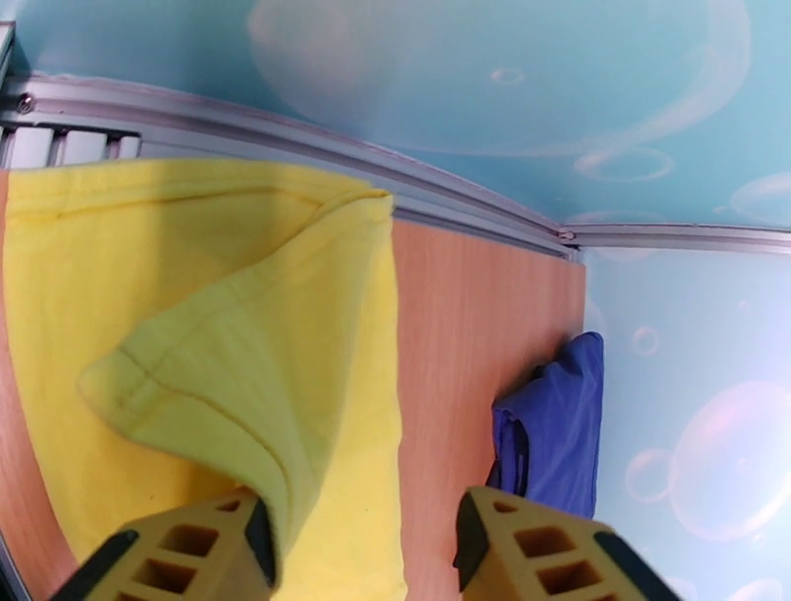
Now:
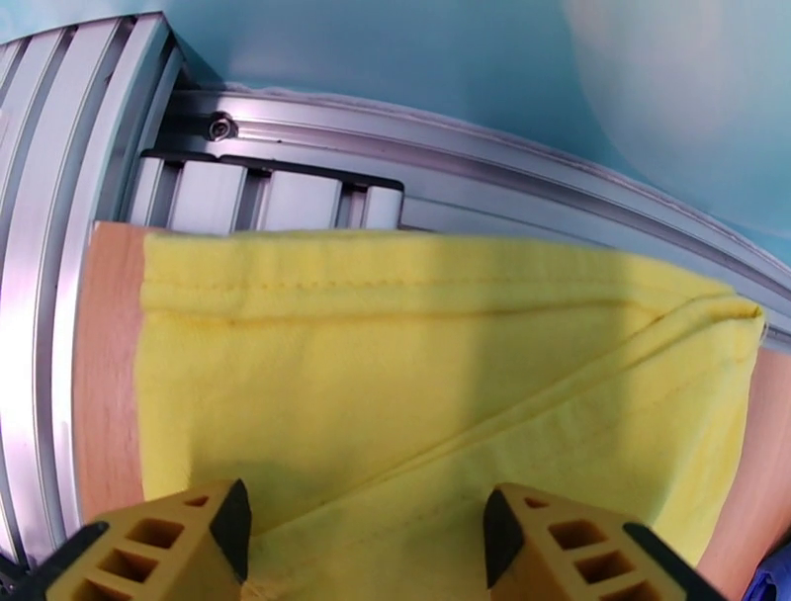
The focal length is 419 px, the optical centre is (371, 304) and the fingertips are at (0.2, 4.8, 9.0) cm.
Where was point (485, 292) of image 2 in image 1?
[189, 186]
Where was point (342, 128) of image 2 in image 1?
[103, 100]
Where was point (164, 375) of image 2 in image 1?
[22, 253]
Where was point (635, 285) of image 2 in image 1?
[286, 179]
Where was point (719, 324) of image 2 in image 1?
[358, 201]
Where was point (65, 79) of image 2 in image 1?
out of view
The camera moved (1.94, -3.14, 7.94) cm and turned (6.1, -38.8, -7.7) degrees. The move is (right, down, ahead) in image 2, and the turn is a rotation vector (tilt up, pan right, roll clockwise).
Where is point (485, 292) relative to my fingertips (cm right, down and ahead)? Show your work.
Match in image 1: (189, 186)
Lens distortion: too large to triangulate
Depth by eye ≈ 10.0 cm
Right of the camera = (x - centre x) × depth / focal length = (485 - 371) × 10.0 / 419 = 2.7 cm
Down from the camera = (y - centre y) × depth / focal length = (292 - 304) × 10.0 / 419 = -0.3 cm
From the fingertips = (right, down, depth) - fingertips = (2.7, -0.3, 10.0) - (0.2, 4.8, 9.0) = (2.5, -5.1, 1.0) cm
Between the fingers? no
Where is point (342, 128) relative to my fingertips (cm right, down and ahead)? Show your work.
Match in image 1: (103, 100)
Lens distortion: too large to triangulate
Depth by eye ≈ 15.0 cm
Right of the camera ≈ -1.1 cm
Down from the camera ≈ -6.8 cm
From the fingertips = (right, down, depth) - fingertips = (-1.1, -6.8, 15.0) - (0.2, 4.8, 9.0) = (-1.3, -11.6, 6.0) cm
Between the fingers? no
